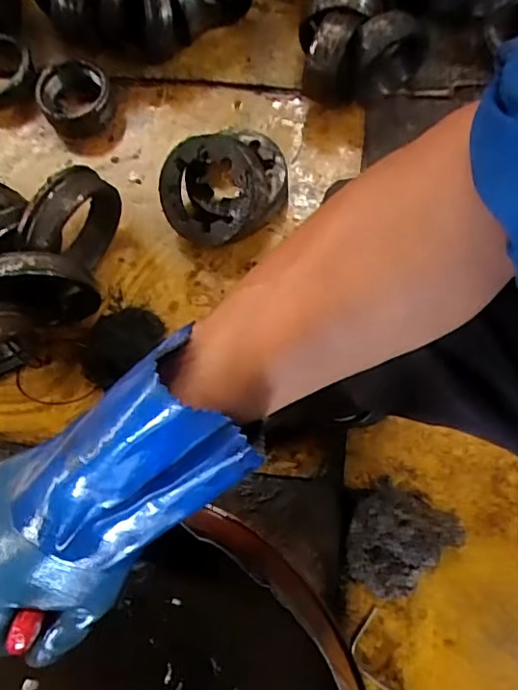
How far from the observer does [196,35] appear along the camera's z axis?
1.035m

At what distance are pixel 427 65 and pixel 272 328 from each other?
0.958 metres

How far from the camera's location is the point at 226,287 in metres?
0.931

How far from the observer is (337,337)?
282mm

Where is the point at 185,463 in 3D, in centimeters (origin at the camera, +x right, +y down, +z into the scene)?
(-3.5, 5.7, 26.8)

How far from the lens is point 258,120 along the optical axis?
105.5 cm

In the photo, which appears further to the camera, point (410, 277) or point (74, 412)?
point (74, 412)

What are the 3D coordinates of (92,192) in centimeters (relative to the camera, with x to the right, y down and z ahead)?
(-24.6, -22.6, 83.5)

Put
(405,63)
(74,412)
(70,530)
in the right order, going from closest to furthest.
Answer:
(70,530) < (74,412) < (405,63)

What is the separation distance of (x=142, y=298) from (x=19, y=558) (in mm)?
675

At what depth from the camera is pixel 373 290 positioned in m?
0.271

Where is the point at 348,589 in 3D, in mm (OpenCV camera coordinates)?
(128, 351, 793)

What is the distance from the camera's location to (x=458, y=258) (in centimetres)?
26.9

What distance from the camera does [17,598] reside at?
0.274 m

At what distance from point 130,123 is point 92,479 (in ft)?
2.887

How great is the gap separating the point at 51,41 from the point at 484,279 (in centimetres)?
101.4

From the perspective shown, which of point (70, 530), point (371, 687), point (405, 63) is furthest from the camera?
point (405, 63)

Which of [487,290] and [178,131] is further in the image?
[178,131]

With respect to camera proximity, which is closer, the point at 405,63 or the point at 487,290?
the point at 487,290

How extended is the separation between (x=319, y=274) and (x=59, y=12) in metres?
0.851

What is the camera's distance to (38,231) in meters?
0.757

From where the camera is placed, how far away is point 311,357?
11.23 inches

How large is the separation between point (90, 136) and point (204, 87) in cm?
22.8
